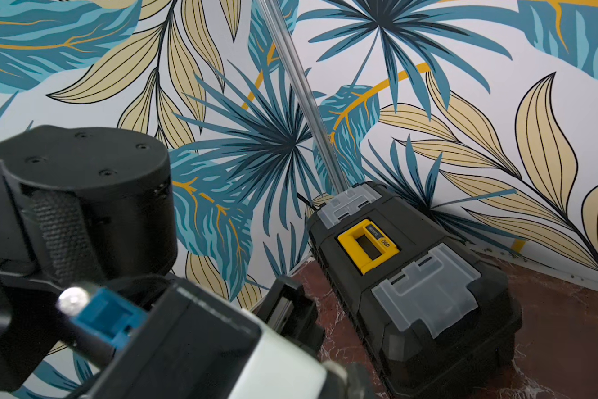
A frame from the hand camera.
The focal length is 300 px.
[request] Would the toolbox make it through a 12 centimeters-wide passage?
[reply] No.
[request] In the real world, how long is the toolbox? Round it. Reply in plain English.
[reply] close to 40 centimeters
